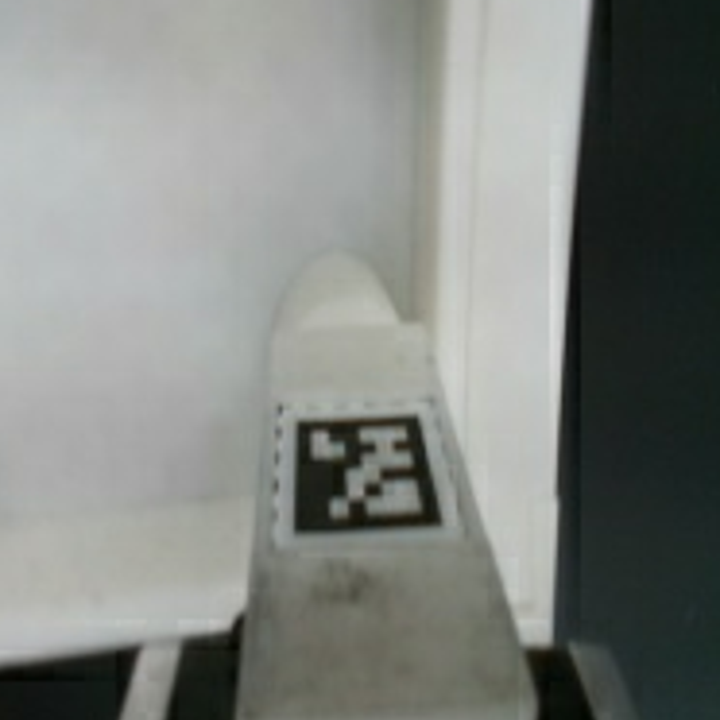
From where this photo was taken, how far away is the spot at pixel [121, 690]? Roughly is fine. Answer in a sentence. I'd say 6in.
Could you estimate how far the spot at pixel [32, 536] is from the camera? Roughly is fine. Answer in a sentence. It's 6in away.
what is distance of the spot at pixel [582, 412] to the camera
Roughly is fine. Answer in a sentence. The depth is 6in.
